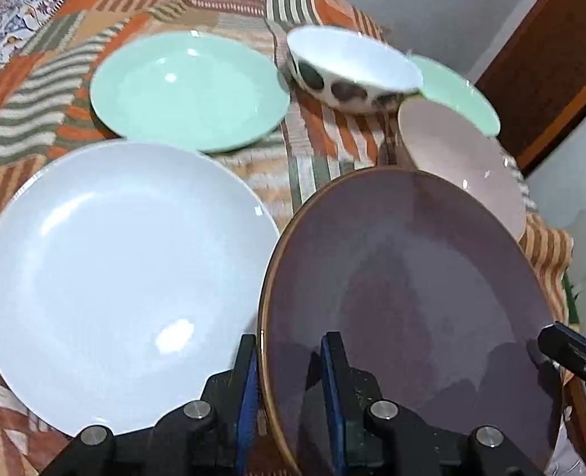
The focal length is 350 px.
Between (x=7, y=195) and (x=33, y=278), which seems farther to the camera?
(x=7, y=195)

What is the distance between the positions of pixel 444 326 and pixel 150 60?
34.6 cm

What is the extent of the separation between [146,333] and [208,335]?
36mm

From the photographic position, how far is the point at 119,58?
0.911 feet

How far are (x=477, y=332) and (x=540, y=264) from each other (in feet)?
0.78

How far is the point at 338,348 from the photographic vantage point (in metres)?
0.10

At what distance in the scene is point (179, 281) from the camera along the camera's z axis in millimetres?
201

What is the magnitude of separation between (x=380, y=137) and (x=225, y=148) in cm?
14.7

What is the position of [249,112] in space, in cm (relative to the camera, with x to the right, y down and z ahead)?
(-3.9, -11.4, 29.8)

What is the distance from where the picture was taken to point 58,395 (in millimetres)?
136

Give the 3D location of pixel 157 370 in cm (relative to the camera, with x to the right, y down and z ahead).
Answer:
(-7.3, 7.1, 16.7)

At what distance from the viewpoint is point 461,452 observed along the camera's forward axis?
0.06 metres

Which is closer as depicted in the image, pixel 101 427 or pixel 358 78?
pixel 101 427

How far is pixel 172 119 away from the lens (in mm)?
269

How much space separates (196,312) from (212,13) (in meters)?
0.51

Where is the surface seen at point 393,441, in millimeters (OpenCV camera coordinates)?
(22, 44, 64)

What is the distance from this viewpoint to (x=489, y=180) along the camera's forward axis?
1.030ft

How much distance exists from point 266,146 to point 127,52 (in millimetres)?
186

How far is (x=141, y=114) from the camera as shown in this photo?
261mm

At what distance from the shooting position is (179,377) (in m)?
0.17

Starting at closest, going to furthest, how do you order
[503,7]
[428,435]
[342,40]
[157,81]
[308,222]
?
1. [428,435]
2. [308,222]
3. [157,81]
4. [342,40]
5. [503,7]

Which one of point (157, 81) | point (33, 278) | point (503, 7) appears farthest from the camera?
point (503, 7)

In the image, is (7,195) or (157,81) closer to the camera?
(7,195)
